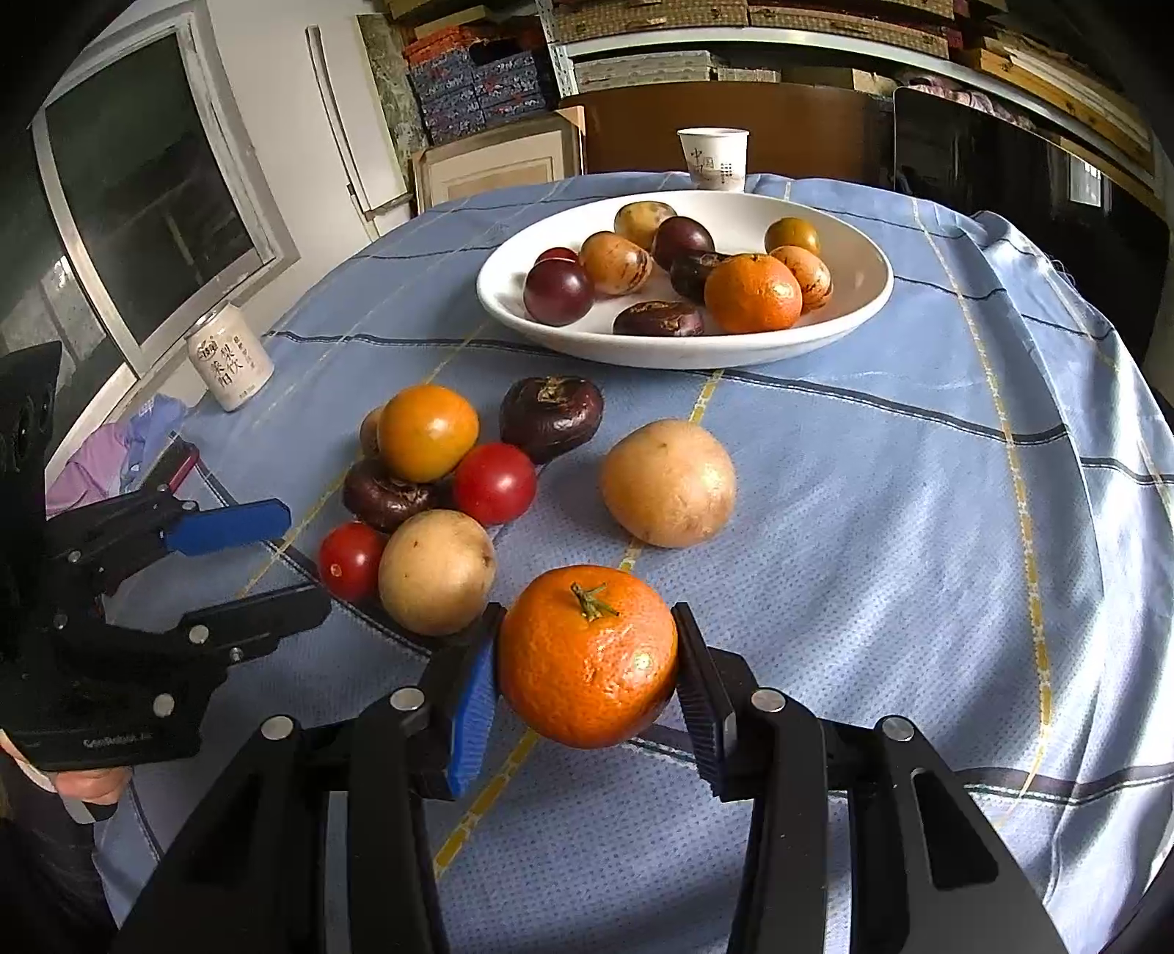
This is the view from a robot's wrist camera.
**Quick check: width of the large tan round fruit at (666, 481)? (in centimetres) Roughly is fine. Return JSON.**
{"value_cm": 4}

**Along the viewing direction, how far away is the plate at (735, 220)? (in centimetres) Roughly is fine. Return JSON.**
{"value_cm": 30}

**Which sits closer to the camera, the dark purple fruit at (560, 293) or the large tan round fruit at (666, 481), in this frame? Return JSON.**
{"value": "large tan round fruit"}

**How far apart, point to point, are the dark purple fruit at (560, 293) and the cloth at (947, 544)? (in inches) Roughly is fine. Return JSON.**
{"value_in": 9}

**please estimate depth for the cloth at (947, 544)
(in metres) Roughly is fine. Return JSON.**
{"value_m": 0.13}

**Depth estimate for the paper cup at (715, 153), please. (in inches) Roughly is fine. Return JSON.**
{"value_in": 13}

